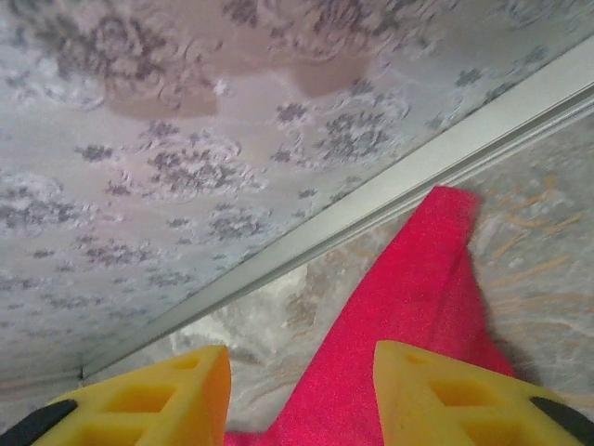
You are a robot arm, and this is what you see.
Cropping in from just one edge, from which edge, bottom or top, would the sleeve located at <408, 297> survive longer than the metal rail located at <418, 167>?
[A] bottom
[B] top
B
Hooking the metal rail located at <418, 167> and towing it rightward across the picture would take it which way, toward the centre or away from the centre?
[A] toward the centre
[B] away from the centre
B
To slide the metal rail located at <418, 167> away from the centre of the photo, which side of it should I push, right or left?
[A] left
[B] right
A
